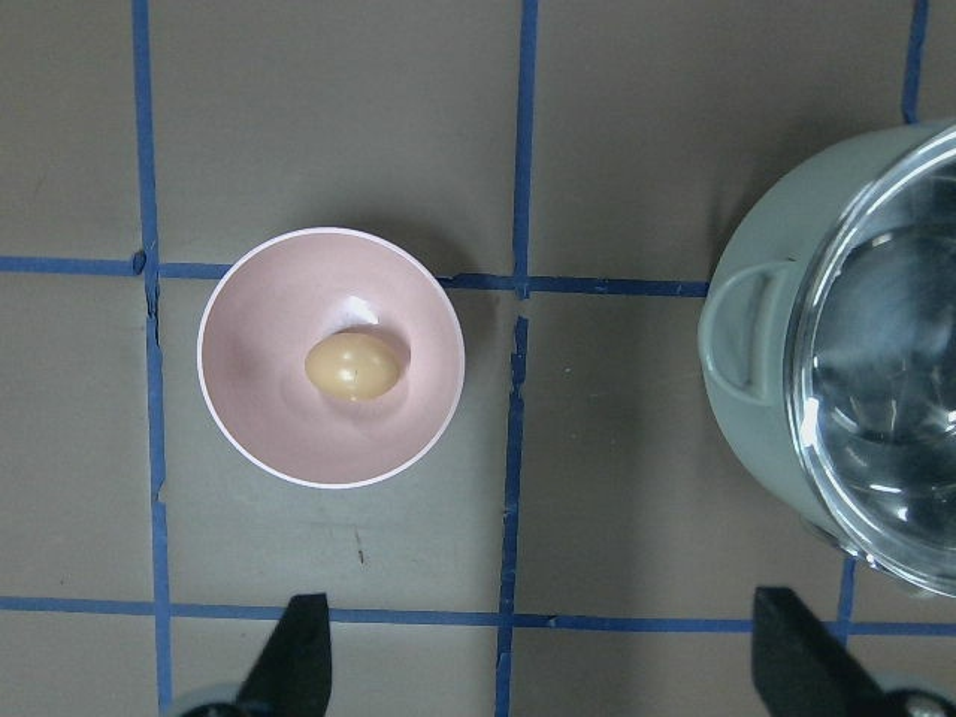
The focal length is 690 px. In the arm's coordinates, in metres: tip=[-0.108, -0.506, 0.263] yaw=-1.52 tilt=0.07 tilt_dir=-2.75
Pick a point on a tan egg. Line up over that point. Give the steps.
Tan egg: pixel (357, 366)
Going straight down, the gripper lands at: (493, 367)
Offset right in the picture: about -0.083 m
Offset up in the picture: about 0.010 m
Picture right, in the arm's axes = (cos(yaw), sin(yaw)) = (cos(-1.52), sin(-1.52)) = (0.051, -0.999)
Picture up, in the arm's axes = (-sin(yaw), cos(yaw)) = (0.999, 0.051)
Move = offset right * picture right + offset up * picture up = -0.083 * (0.051, -0.999) + 0.010 * (0.999, 0.051) = (0.006, 0.083) m
New position = tip + move = (-0.108, -0.506) + (0.006, 0.083) = (-0.102, -0.423) m
Distance to move = sqrt(0.006^2 + 0.083^2) = 0.083 m
Lined up already (within 0.02 m)? 0.083 >= 0.02, so no
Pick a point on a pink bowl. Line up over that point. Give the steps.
Pink bowl: pixel (260, 396)
Going straight down, the gripper lands at: (493, 367)
Offset right in the picture: about -0.146 m
Offset up in the picture: about -0.009 m
Picture right, in the arm's axes = (cos(yaw), sin(yaw)) = (cos(-1.52), sin(-1.52)) = (0.051, -0.999)
Picture up, in the arm's axes = (-sin(yaw), cos(yaw)) = (0.999, 0.051)
Move = offset right * picture right + offset up * picture up = -0.146 * (0.051, -0.999) + (-0.009) * (0.999, 0.051) = (-0.016, 0.145) m
New position = tip + move = (-0.108, -0.506) + (-0.016, 0.145) = (-0.124, -0.361) m
Distance to move = sqrt((-0.016)^2 + 0.145^2) = 0.146 m
Lined up already (within 0.02 m)? 0.146 >= 0.02, so no
